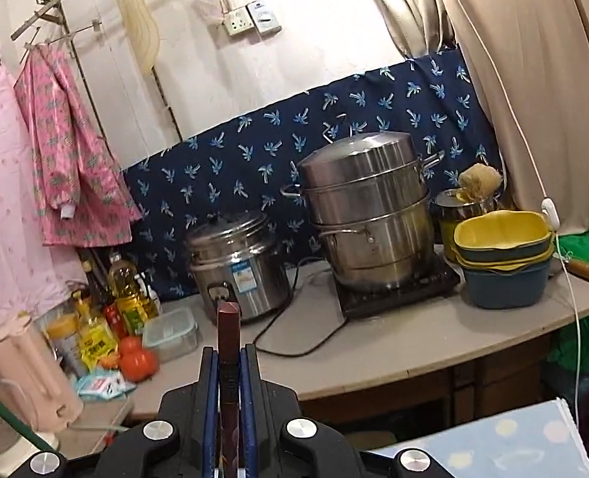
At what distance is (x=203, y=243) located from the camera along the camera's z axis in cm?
89.7

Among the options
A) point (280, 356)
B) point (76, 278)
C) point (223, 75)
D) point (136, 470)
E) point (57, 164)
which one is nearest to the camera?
point (136, 470)

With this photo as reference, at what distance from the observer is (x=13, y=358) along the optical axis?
0.531 meters

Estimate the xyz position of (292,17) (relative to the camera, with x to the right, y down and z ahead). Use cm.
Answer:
(2.5, -74.4, 107.5)

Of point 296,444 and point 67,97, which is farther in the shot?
point 67,97

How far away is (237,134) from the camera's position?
1079 millimetres

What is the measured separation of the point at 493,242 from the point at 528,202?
297 mm

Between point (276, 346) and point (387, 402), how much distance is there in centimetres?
28.4

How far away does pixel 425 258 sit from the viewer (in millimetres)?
809

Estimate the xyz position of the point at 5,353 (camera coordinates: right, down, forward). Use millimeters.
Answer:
(-555, 218, 524)

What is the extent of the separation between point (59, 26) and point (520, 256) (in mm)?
1645

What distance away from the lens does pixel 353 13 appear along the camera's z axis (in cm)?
106.3

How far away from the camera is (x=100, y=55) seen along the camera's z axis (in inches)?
44.02

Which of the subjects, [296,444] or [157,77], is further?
[157,77]

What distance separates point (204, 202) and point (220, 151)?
0.172 metres

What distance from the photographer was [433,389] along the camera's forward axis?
73.3cm

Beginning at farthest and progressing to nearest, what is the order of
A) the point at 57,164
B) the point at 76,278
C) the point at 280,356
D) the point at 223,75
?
the point at 223,75, the point at 76,278, the point at 57,164, the point at 280,356

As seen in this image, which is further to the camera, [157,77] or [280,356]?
[157,77]

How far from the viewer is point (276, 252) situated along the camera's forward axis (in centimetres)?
96.6

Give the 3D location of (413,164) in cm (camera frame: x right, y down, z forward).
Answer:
(25.7, -16.0, 74.3)

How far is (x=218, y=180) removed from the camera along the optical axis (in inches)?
44.21

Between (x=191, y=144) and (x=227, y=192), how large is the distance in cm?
19.1

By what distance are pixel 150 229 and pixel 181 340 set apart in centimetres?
50.2
